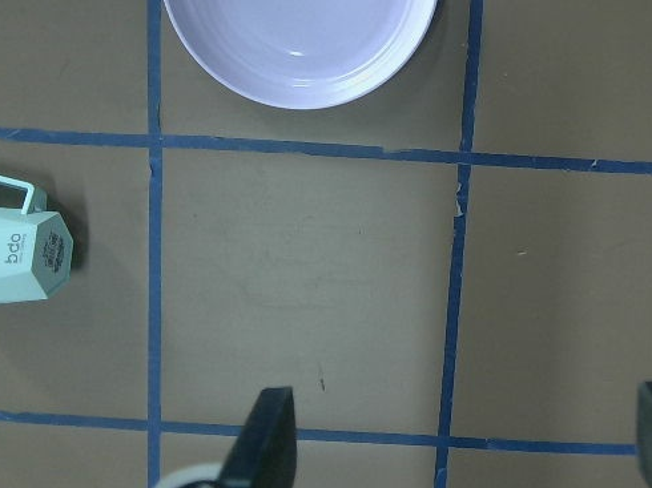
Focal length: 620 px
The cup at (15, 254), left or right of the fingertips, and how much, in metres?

0.294 m left

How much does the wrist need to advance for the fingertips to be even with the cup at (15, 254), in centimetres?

26.8 cm

